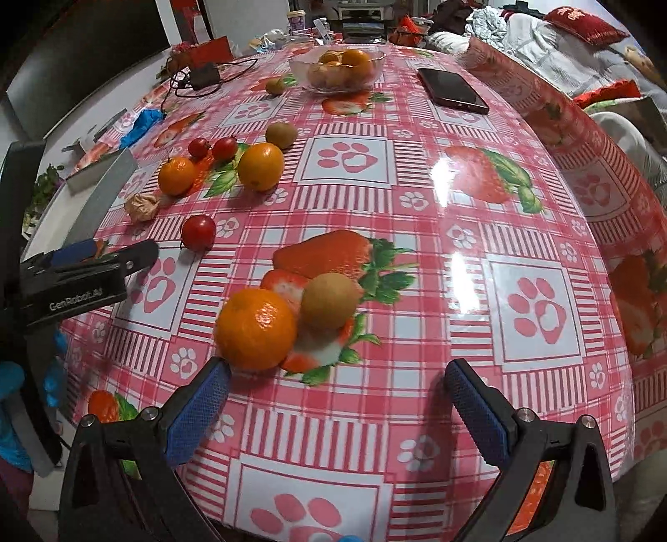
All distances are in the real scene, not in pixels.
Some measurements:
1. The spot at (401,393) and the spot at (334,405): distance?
Just about 3.1 centimeters.
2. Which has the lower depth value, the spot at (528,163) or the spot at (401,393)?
It's the spot at (401,393).
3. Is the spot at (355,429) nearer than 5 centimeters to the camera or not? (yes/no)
no
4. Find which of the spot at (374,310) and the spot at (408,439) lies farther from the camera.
Probably the spot at (374,310).
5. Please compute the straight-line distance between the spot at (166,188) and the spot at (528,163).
33.6 centimeters or so.
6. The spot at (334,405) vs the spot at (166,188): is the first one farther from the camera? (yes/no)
no
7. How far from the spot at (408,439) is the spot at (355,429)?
That's roughly 2.4 centimeters.
